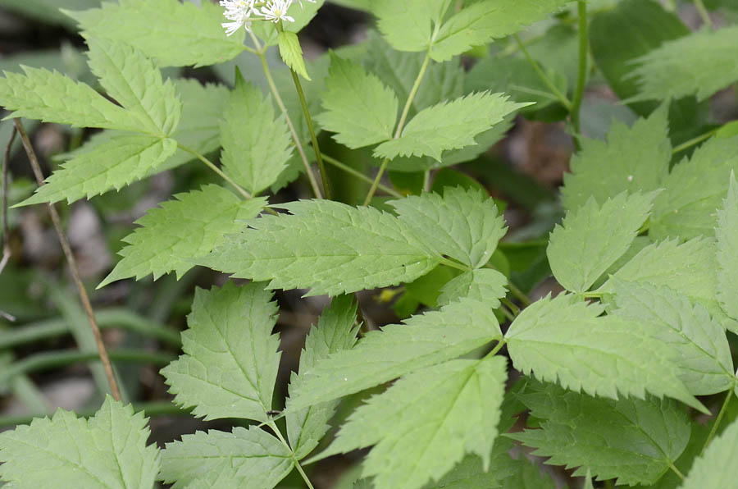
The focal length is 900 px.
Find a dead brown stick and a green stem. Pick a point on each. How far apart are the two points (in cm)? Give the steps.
Dead brown stick: at (72, 264), depth ≈ 30.4 cm
Green stem: at (287, 117), depth ≈ 29.2 cm
Gap in the image plane ≈ 8.8 cm
Depth gap = 30.4 − 29.2 = 1.2 cm
Total distance = √(gap in the image plane² + depth gap²) = √(8.8² + 1.2²) = 8.9 cm
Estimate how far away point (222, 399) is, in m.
0.261
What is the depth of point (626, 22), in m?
0.383
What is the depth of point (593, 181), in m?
0.304
